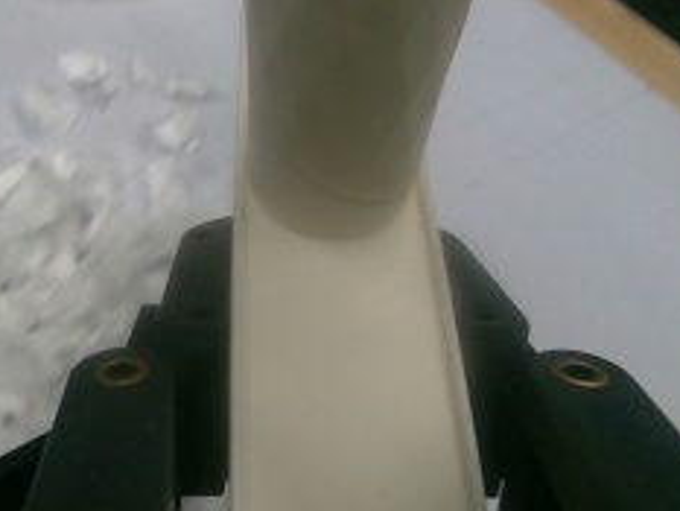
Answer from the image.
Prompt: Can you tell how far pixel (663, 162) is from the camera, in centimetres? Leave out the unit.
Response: 33.1

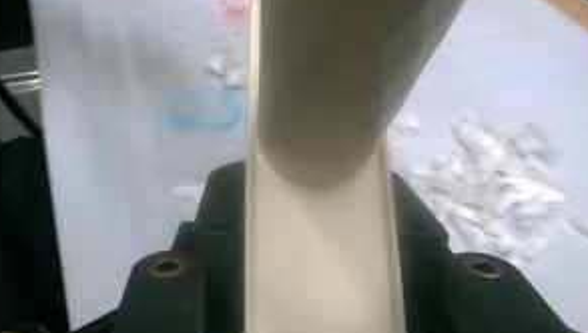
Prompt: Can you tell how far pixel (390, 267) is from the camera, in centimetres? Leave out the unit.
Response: 7.8

